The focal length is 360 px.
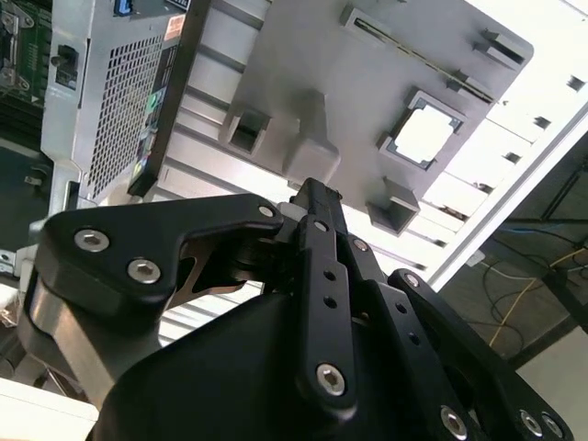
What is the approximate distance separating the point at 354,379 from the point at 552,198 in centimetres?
152.0

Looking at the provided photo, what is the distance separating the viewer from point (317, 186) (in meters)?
0.162

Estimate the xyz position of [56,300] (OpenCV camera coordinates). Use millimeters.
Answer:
(-47, 16, 72)

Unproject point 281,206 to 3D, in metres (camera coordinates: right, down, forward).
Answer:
(-0.004, -0.005, 0.136)

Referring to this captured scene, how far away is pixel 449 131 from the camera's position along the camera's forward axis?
33.4 centimetres

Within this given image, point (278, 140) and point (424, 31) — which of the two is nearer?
point (424, 31)

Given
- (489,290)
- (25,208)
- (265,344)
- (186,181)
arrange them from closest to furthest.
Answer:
(265,344) → (25,208) → (186,181) → (489,290)

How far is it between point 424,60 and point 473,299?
1514mm

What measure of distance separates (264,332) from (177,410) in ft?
0.082

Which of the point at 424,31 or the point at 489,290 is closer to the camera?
the point at 424,31

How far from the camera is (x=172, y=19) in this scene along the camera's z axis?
10.46 inches

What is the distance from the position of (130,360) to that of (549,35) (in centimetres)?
39.1

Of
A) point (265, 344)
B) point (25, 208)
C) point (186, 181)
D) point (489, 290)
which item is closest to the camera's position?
point (265, 344)

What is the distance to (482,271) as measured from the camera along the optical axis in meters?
1.487

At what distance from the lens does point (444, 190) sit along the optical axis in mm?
388

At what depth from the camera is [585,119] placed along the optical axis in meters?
0.341

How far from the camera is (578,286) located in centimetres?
148.7

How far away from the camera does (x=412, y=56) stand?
31.5 centimetres

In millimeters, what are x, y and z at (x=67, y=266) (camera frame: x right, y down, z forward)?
(-41, 9, 66)

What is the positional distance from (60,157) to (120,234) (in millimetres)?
162

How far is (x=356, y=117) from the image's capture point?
13.57 inches

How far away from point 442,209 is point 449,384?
1.180ft

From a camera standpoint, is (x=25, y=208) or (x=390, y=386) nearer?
(x=390, y=386)
